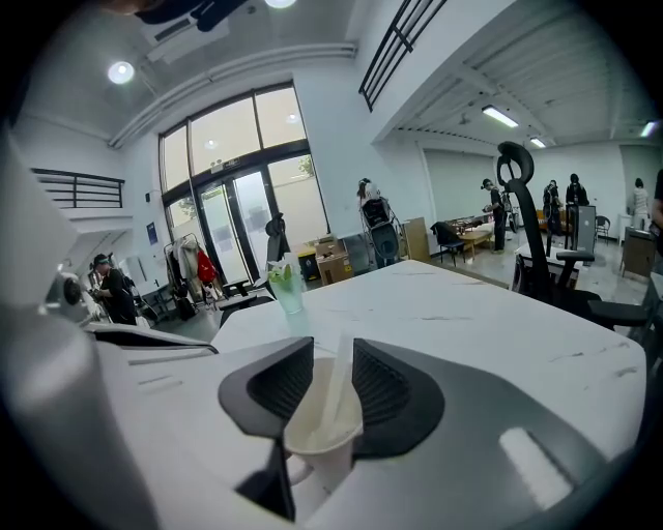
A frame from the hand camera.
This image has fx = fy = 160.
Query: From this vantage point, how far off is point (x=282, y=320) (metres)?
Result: 0.365 metres
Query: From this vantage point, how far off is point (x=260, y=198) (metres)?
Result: 2.744 metres
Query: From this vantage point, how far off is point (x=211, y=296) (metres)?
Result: 2.527 metres
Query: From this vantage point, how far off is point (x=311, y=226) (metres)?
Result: 2.997 metres
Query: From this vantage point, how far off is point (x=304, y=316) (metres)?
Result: 0.363 metres
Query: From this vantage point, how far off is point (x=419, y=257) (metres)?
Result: 2.923 metres
